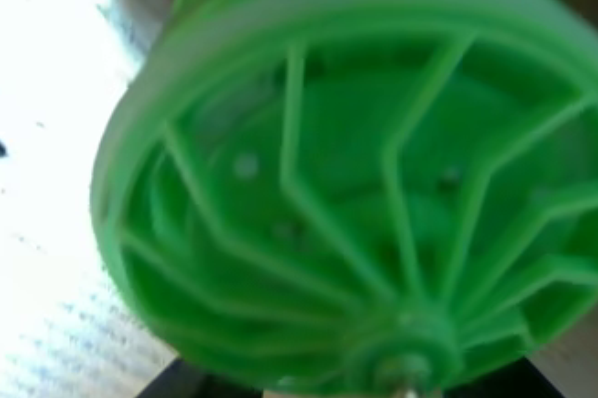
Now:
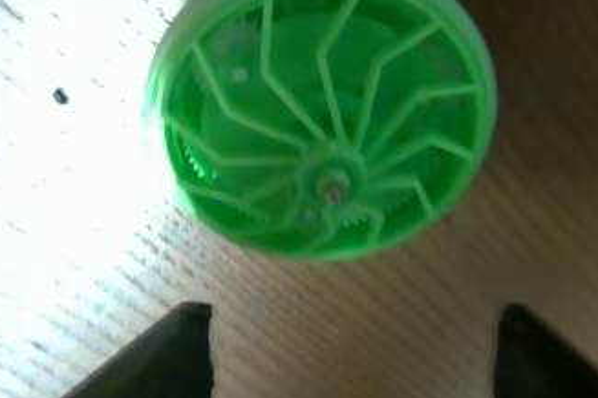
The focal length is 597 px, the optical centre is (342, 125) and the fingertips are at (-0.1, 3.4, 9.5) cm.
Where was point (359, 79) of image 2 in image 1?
[440, 169]
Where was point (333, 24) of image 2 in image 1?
[413, 103]
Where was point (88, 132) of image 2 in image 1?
[34, 197]
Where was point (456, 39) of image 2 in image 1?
out of view
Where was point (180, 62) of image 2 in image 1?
[143, 157]
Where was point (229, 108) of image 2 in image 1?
[227, 234]
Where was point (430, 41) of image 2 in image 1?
[573, 123]
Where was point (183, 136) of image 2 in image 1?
[152, 262]
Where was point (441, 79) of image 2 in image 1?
[579, 176]
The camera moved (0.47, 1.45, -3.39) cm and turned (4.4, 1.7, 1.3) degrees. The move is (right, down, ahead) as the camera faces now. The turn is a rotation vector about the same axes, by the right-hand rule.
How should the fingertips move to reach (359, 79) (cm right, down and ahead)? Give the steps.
Match in image 1: (440, 169)
Lens distortion: small
With the camera's turn undone = (440, 169) rotated by (-4.4, -1.7, -1.3) degrees = (424, 213)
Parallax in y = 213 - 79 = 134 px
Pixels from centre = 213 - 125 = 88 px
Depth = (focal length * move down - pixels from centre * move ahead) / parallax = (597 * 1.45 - 88 * (-3.39)) / 134 = (865.65 - (-298.32)) / 134 = 1163.97 / 134 = 8.7 cm
Right of the camera = (x - centre x) * depth / focal length = (359 - 342) * 8.7 / 597 = 0.2 cm
Down from the camera = (y - centre y) * depth / focal length = (79 - 125) * 8.7 / 597 = -0.7 cm
Offset = (right, down, depth) - fingertips = (0.2, -0.7, 8.7) - (-0.1, 3.4, 9.5) = (0.3, -4.1, -0.8) cm
Is that point where the fingertips would close? no
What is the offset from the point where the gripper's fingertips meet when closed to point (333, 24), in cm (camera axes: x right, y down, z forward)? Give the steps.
Match in image 1: (413, 103)
Lens distortion: small
With the camera's turn undone = (413, 103) rotated by (-4.4, -1.7, -1.3) degrees = (395, 147)
Parallax in y = 147 - 24 = 123 px
Pixels from centre = 147 - 125 = 22 px
Depth = (focal length * move down - pixels from centre * move ahead) / parallax = (597 * 1.45 - 22 * (-3.39)) / 123 = (865.65 - (-74.58)) / 123 = 940.23 / 123 = 7.6 cm
Right of the camera = (x - centre x) * depth / focal length = (333 - 342) * 7.6 / 597 = -0.1 cm
Down from the camera = (y - centre y) * depth / focal length = (24 - 125) * 7.6 / 597 = -1.3 cm
Offset = (right, down, depth) - fingertips = (-0.1, -1.3, 7.6) - (-0.1, 3.4, 9.5) = (0.0, -4.7, -1.9) cm
Is that point where the fingertips would close? no
